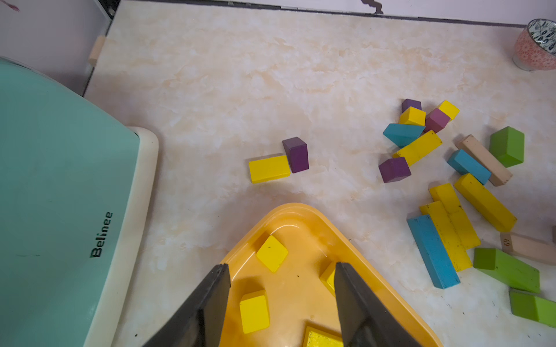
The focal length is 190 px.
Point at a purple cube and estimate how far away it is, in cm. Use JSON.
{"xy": [294, 145], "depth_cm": 30.2}
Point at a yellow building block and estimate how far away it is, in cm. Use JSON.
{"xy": [267, 169], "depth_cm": 29.6}
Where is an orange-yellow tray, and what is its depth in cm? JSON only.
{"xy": [302, 302], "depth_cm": 25.0}
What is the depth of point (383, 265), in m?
0.278
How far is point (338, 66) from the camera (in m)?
0.404
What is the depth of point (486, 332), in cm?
26.0
